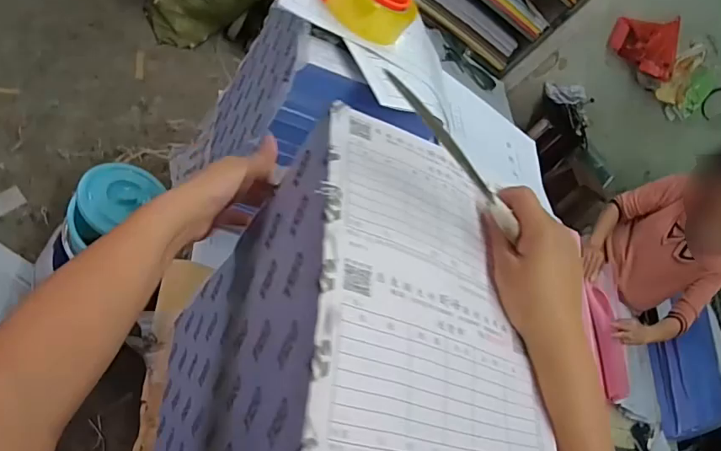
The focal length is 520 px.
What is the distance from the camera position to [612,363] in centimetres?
122.6

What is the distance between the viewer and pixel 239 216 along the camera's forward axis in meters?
0.508

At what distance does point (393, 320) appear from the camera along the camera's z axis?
297mm

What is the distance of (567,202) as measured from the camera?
2515 millimetres

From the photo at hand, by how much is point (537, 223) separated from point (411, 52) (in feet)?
1.086

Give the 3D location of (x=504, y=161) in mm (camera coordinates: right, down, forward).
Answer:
(255, -113, 876)

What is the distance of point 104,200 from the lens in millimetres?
953

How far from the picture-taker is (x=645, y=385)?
1444 millimetres

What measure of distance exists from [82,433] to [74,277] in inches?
42.73

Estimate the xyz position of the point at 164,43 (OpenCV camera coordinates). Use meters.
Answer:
(-0.806, -0.807, 2.030)

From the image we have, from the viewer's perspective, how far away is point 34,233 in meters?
1.291

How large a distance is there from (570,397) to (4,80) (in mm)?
1994

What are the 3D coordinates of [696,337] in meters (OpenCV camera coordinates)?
(1.158, 0.325, 1.440)

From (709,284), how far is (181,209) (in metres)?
1.515

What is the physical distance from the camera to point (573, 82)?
2479 millimetres

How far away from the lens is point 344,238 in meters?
0.311
